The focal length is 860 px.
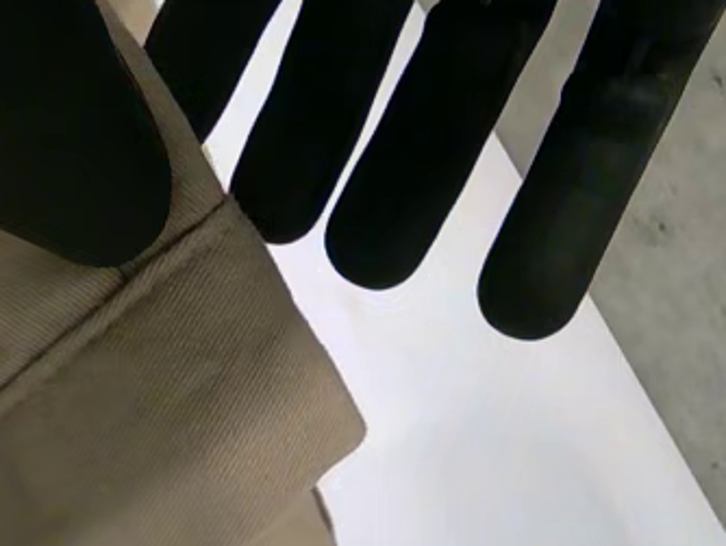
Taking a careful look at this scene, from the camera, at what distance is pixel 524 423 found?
1.770ft

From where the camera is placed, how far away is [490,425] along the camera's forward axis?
1.654 feet

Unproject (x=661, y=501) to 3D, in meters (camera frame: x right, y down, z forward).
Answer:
(0.216, 0.167, 0.642)

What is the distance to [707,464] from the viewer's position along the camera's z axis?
717mm

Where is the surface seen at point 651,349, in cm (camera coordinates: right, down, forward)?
(23.5, 6.3, 73.2)

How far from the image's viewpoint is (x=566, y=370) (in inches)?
24.84

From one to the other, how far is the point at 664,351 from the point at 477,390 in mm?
278

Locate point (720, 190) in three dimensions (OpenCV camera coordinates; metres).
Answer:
(0.273, -0.063, 0.695)

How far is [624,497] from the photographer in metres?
0.598

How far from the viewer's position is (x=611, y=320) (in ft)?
2.451

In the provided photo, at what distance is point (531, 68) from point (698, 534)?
0.399 meters

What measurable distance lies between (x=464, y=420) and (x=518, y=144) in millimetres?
358

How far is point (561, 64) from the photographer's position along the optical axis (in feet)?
2.462

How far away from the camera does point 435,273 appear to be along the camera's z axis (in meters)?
0.549

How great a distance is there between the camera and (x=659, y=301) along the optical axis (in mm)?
726
